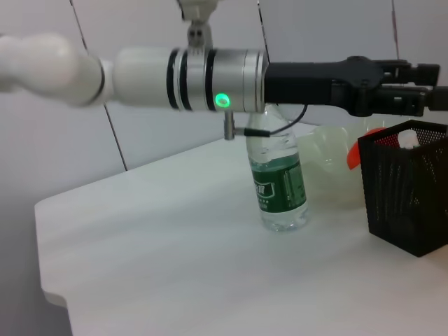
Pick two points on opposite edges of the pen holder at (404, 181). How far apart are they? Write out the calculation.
Real span ~ 13.2 cm
Edge pixels: (403, 122), (403, 249)
Span in pixels = 249 - 122 = 127 px
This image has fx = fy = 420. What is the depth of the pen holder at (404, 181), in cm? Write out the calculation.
Distance = focal length * real span / span in pixels = 420 * 13.2 / 127 = 43.7 cm
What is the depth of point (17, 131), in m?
0.842
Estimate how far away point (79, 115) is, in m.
0.883
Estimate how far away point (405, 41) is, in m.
0.656
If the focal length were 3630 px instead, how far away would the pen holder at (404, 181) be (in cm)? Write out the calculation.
Distance = focal length * real span / span in pixels = 3630 * 13.2 / 127 = 377.3 cm
